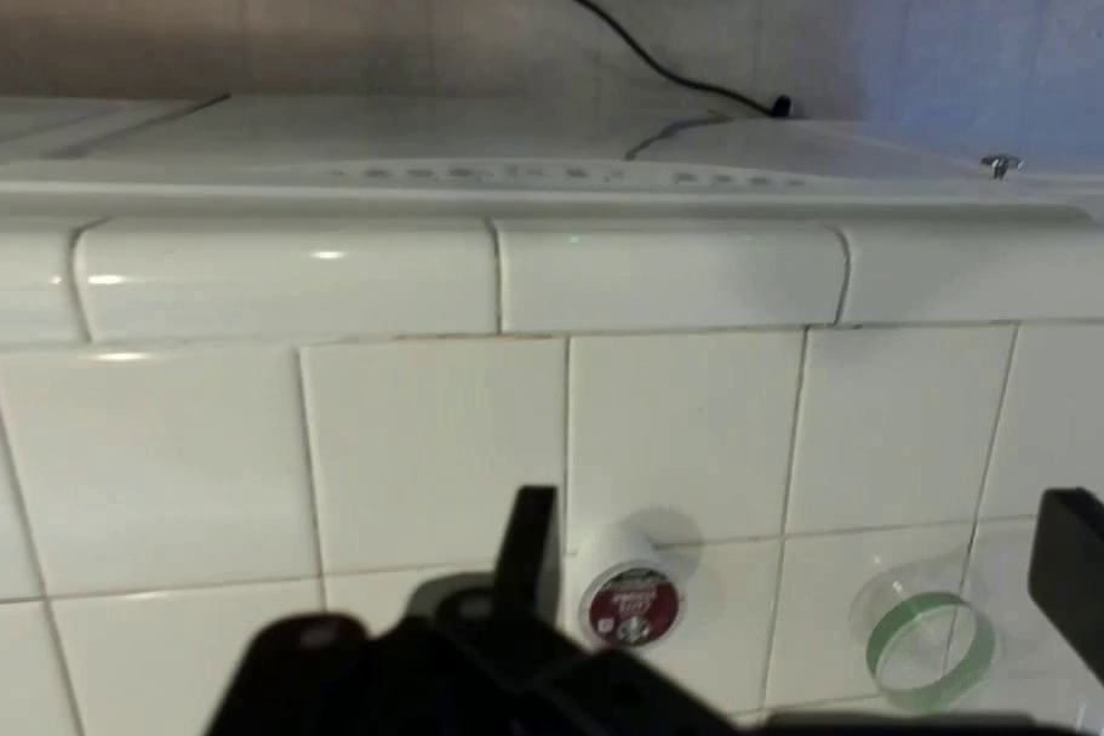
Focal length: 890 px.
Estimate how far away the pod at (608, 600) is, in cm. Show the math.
Actual size ~ 4.5 cm
Endpoints: (579, 622), (661, 563)
Apparent size = sqrt((661 - 579)**2 + (622 - 563)**2) = 101 px
Distance = focal length * actual size / apparent size = 890 * 4.5 / 101 = 39.7 cm
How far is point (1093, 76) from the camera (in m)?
1.52
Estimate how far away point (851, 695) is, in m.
0.51
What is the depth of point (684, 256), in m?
0.39
